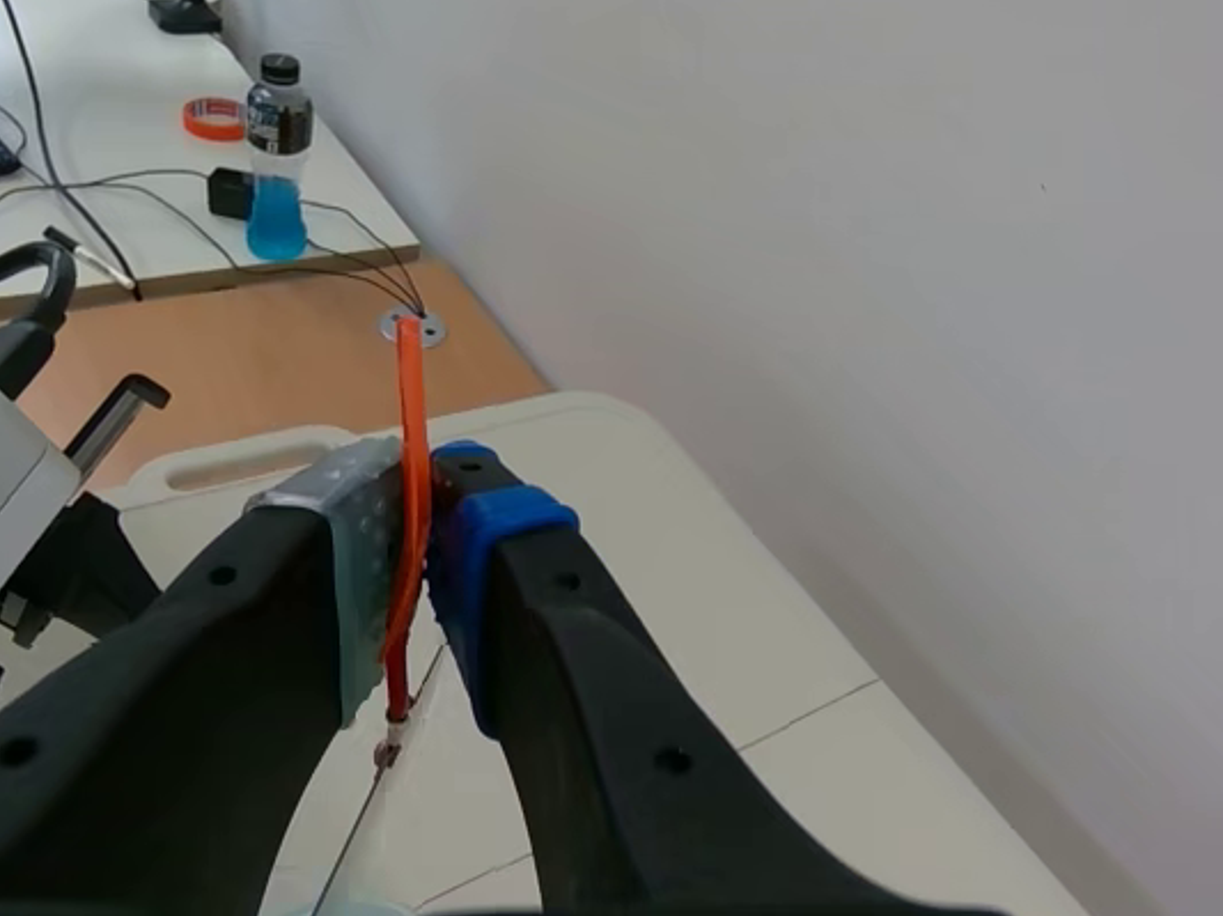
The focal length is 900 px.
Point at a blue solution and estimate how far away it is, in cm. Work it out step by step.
Location: (274, 230)
Endpoints: (277, 177), (277, 260)
Span in the image = 260 - 177 = 83 px
Real span: about 9.1 cm
Depth = focal length * real span / span in the image = 900 * 9.1 / 83 = 98.7 cm
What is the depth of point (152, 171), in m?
1.10
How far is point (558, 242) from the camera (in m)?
0.91
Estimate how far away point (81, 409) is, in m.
0.82
